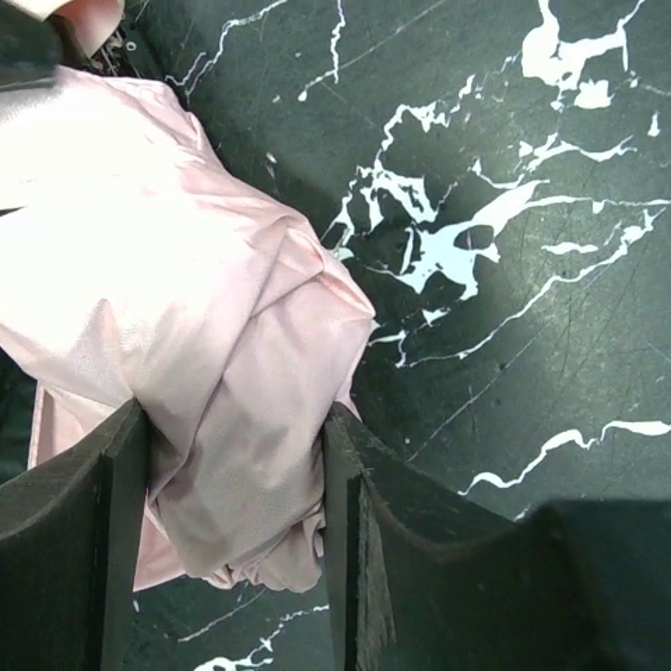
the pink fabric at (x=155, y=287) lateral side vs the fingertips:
left
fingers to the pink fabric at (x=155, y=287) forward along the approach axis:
0.8 cm
